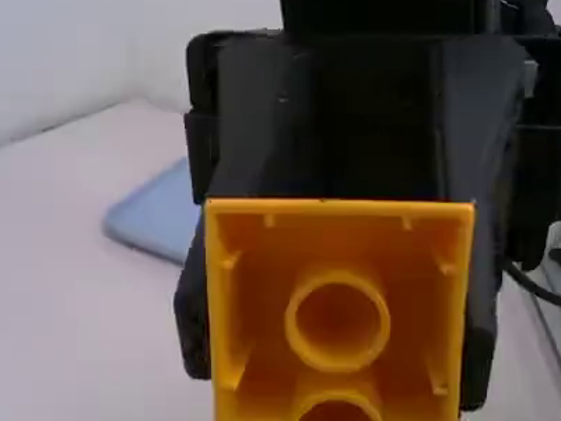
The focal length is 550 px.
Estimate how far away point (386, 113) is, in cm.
12.5
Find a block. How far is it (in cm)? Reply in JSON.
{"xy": [340, 395], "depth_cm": 7.5}
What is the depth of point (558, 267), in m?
0.87
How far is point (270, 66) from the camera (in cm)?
11.8
